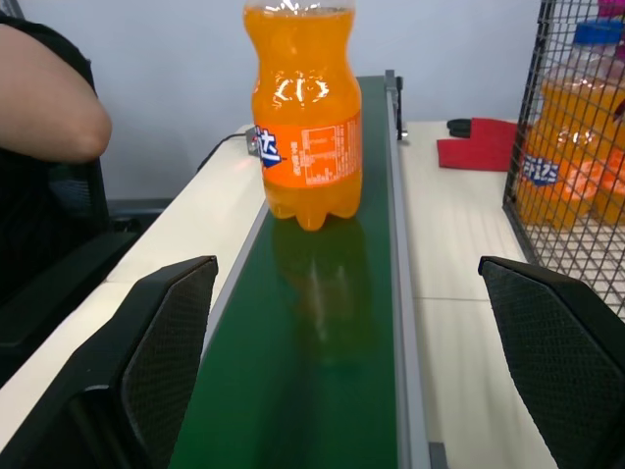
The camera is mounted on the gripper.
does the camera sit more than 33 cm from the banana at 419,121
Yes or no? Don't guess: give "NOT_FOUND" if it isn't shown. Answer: NOT_FOUND
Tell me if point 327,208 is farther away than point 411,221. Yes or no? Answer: no
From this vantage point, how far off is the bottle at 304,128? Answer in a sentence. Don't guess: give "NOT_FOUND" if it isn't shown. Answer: Looking through the camera, the bottle at 304,128 is about 21.6 cm away.
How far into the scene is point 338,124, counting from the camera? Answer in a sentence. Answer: Point 338,124 sits 21.8 cm from the camera.
